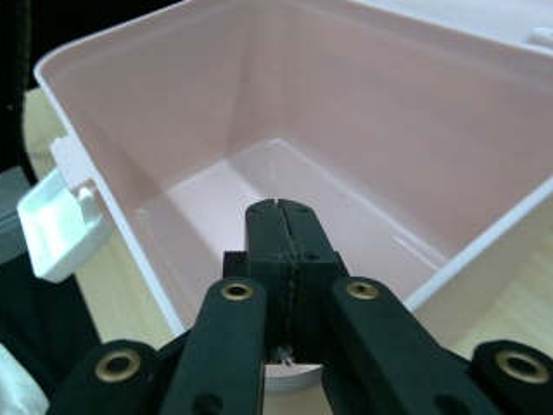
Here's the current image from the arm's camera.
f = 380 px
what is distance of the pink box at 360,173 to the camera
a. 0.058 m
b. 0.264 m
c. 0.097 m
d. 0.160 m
b

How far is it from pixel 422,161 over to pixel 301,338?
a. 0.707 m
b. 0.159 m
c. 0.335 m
b

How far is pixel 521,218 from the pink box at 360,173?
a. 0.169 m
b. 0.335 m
a

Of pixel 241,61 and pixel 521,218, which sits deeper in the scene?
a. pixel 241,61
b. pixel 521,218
a

